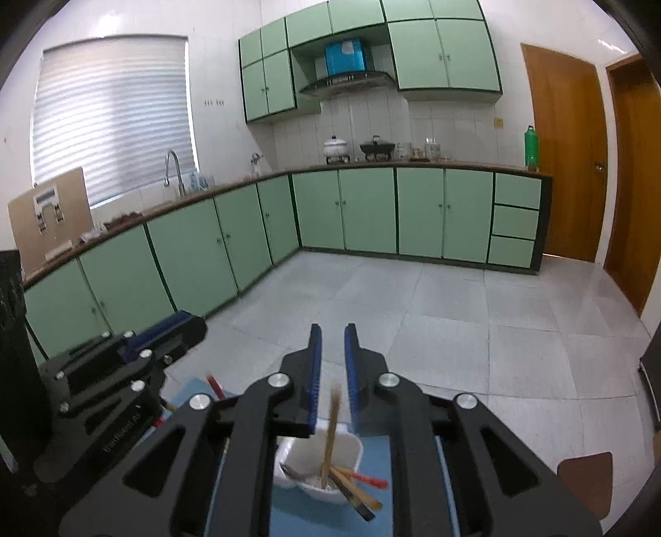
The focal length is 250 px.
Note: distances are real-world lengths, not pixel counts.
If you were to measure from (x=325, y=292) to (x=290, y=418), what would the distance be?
1656 mm

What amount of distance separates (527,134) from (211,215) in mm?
2314

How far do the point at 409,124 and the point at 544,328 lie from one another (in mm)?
1963

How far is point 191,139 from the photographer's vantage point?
5.643 ft

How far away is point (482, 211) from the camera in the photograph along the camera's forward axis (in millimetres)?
1542

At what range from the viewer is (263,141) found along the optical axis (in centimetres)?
247.8

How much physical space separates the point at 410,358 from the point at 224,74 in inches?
111.23

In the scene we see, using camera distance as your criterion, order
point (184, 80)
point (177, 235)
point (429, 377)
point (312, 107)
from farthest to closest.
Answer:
point (312, 107)
point (184, 80)
point (177, 235)
point (429, 377)

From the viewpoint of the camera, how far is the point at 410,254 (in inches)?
77.74

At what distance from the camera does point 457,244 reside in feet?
5.73

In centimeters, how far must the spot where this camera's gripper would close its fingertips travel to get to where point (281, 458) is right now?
17.5

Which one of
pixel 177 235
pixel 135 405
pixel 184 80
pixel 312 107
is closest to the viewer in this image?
pixel 135 405

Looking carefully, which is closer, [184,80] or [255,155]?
[184,80]

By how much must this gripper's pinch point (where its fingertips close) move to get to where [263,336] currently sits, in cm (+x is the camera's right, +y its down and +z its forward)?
(-38.2, 33.3, 123.3)

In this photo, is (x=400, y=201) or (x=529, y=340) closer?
(x=529, y=340)

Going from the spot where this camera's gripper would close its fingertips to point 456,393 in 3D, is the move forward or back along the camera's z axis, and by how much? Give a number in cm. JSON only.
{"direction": "forward", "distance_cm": 73.9}

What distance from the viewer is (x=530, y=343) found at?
98.7 cm

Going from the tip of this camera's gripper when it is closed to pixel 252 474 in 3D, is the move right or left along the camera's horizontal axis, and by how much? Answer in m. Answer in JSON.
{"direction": "left", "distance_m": 0.019}

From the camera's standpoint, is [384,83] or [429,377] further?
[384,83]

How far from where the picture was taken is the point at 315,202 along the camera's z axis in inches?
84.72

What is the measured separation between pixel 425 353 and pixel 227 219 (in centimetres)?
143.7

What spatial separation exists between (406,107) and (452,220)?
115.3 cm

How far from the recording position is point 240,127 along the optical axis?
84.62 inches

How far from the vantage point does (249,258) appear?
5.934ft

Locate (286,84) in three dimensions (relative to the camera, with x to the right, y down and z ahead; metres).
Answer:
(-0.400, -1.684, 1.824)

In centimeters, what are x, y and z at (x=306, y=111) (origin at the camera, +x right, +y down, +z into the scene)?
(-23.8, -155.9, 212.4)

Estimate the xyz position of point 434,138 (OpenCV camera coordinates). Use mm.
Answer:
(927, -1182, 1914)
